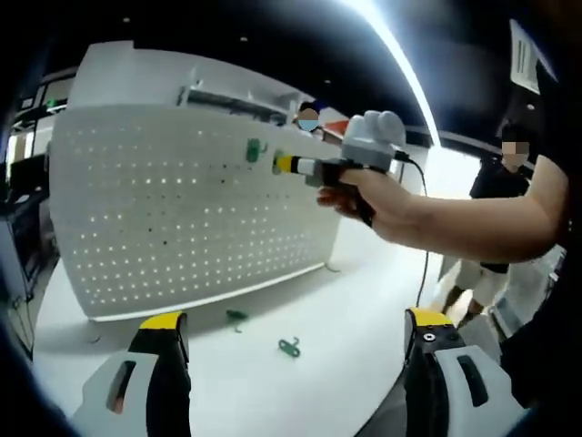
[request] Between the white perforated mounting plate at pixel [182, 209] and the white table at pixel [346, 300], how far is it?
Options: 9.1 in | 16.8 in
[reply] 16.8 in
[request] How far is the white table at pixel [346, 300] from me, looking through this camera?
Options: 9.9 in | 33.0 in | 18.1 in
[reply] 18.1 in
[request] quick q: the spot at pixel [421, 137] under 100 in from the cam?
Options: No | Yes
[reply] No
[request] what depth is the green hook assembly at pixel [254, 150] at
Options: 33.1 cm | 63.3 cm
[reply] 33.1 cm
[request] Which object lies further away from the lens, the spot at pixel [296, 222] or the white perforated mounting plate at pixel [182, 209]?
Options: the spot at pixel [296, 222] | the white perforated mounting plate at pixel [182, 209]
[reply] the spot at pixel [296, 222]
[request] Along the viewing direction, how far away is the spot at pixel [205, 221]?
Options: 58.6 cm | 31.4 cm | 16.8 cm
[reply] 31.4 cm
